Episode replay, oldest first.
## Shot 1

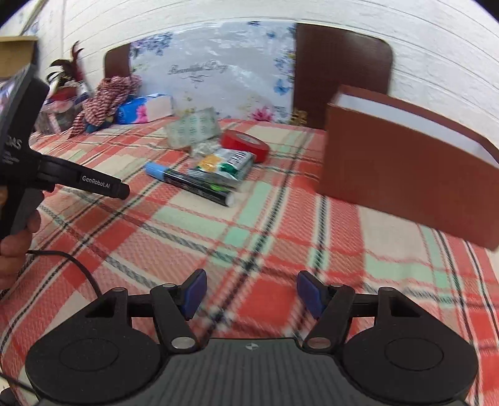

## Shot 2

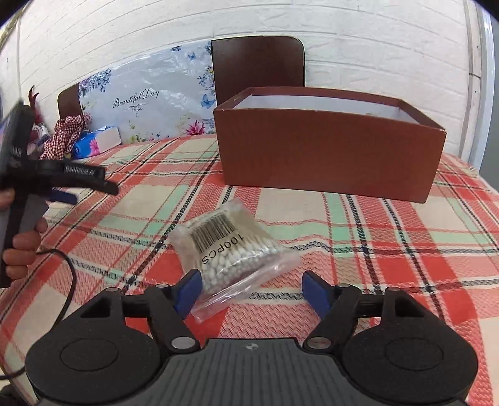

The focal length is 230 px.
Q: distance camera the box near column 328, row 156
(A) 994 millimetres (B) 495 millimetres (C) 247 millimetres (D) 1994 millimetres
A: (C) 247 millimetres
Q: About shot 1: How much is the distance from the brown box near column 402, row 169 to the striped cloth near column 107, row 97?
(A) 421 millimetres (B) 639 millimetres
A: (B) 639 millimetres
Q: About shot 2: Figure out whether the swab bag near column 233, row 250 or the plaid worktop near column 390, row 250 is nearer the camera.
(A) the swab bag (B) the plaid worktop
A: (A) the swab bag
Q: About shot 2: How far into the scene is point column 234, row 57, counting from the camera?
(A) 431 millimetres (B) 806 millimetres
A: (A) 431 millimetres
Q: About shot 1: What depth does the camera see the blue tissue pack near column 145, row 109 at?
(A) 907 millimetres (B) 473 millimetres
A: (B) 473 millimetres
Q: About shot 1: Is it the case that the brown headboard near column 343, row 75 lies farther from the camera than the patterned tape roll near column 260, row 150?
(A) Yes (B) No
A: (A) Yes
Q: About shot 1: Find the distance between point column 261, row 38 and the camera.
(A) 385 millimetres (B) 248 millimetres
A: (A) 385 millimetres
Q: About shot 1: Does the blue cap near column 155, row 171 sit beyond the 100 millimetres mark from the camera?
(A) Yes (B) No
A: (A) Yes
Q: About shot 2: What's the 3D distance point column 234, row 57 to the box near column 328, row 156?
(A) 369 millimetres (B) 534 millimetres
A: (A) 369 millimetres
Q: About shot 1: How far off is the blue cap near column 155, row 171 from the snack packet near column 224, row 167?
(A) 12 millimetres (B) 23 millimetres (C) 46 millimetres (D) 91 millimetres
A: (D) 91 millimetres
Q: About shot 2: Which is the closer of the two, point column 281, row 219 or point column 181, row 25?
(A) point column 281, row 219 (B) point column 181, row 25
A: (A) point column 281, row 219
